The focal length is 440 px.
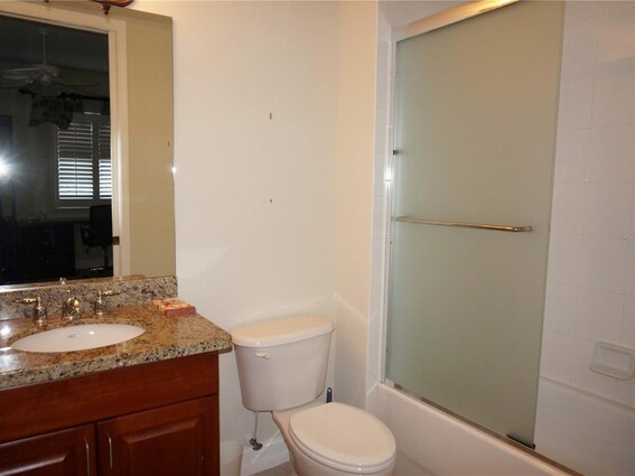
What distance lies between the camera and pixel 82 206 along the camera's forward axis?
1544 mm

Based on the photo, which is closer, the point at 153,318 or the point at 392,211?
the point at 153,318

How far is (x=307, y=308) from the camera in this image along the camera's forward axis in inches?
84.9

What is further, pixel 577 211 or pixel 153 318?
pixel 577 211

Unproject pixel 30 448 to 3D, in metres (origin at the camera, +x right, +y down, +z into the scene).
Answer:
(-0.70, 0.52, 1.07)

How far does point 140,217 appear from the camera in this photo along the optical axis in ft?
5.47

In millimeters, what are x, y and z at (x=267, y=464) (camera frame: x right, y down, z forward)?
(-239, 1067, 2084)

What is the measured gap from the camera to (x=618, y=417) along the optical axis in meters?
1.87

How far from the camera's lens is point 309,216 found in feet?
6.96

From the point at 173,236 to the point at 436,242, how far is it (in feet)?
3.78

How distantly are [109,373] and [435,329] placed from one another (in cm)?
143

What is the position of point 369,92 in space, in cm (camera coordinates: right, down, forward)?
(23, -66, 200)

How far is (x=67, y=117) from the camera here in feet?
4.93

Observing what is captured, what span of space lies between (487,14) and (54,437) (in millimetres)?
2071

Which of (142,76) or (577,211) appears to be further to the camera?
(577,211)

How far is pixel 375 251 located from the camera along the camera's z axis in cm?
205

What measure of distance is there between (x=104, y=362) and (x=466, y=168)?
155 centimetres

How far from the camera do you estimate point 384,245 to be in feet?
6.92

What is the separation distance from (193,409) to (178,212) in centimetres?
77

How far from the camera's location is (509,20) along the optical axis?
5.77ft

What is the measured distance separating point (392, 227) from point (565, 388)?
1.05 metres
